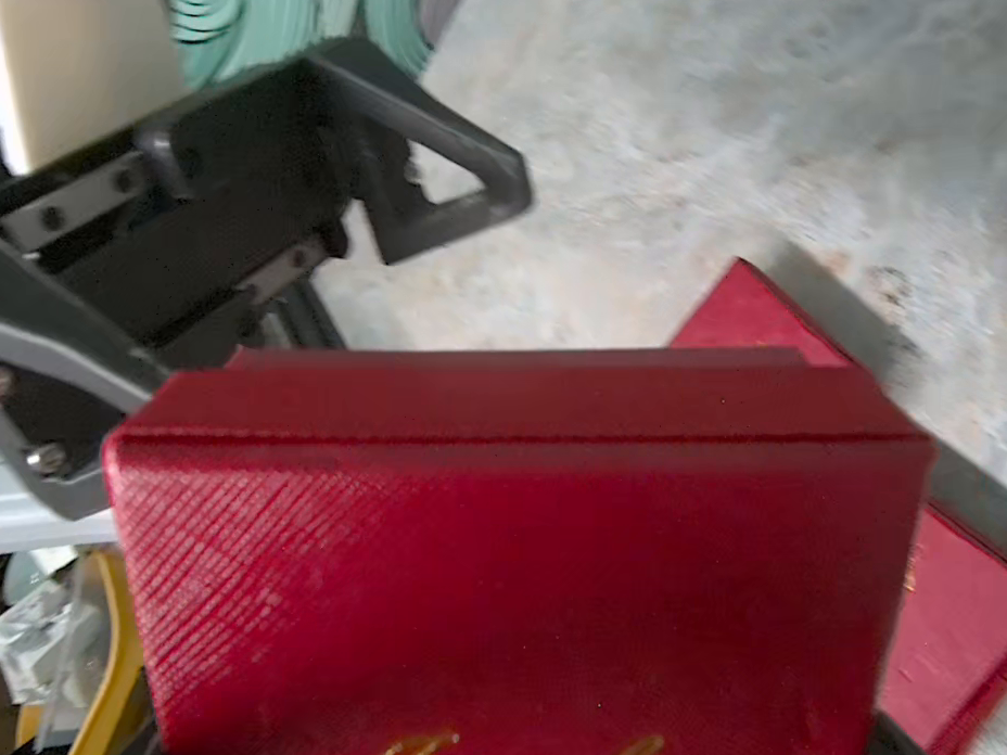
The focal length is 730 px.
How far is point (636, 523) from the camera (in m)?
0.065
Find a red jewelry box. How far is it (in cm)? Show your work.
Pixel: (523, 590)
Edge pixels: (149, 676), (880, 671)
Span in pixels = √((880 - 149)² + (676 - 671)²) = 731 px
Actual span ≈ 6.9 cm
Distance = focal length · actual span / span in pixels = 730 · 6.9 / 731 = 6.9 cm
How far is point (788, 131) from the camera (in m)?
0.400
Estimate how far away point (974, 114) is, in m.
0.337
